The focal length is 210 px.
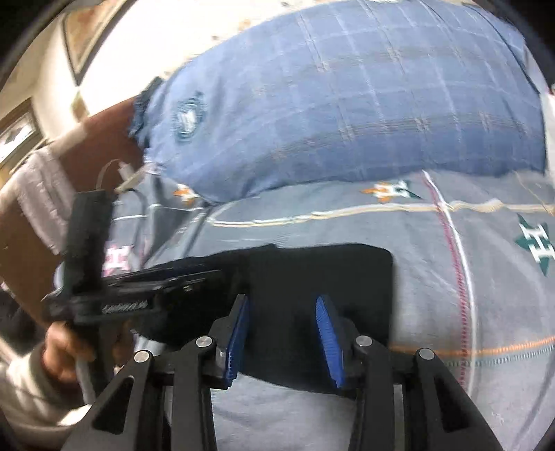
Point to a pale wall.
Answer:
[114, 69]

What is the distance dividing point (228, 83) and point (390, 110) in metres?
0.38

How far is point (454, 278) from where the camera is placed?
0.522ft

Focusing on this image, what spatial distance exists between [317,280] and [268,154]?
0.36 meters

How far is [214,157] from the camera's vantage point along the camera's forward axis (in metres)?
0.51

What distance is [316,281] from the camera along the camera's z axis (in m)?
0.19

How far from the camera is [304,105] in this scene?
370mm

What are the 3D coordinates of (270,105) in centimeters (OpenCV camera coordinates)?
(-1.9, -30.9, 39.7)

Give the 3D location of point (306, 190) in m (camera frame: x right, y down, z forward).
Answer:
(0.056, -0.112, 0.416)

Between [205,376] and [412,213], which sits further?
[412,213]

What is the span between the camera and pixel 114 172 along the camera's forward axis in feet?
1.85

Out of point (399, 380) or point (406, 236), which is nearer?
point (399, 380)

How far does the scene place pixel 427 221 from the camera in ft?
0.74

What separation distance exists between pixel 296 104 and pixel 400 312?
0.42 meters

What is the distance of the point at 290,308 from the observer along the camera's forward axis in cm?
18.6

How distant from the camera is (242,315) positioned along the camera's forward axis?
0.334 feet

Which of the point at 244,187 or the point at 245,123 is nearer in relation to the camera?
the point at 245,123

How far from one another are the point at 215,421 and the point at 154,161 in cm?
73.5
